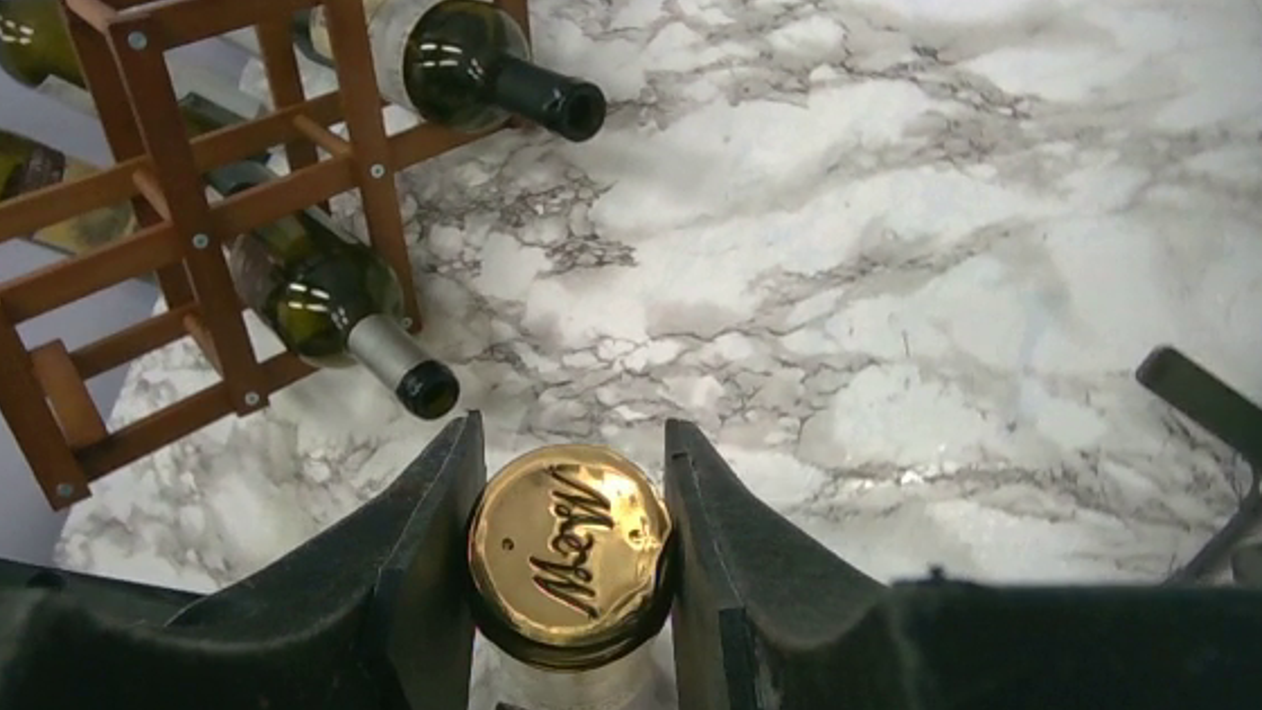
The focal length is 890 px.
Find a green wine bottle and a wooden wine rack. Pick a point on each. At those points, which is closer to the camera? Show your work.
Green wine bottle: at (454, 57), depth ≈ 47.5 cm
Wooden wine rack: at (127, 14), depth ≈ 40.6 cm
Comparison: 40.6 < 47.5
Closer to the camera: wooden wine rack
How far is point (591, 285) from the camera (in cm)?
49.9
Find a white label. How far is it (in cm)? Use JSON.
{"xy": [52, 86], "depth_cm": 65.9}
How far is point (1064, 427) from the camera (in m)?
0.331
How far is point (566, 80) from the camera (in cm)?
42.1
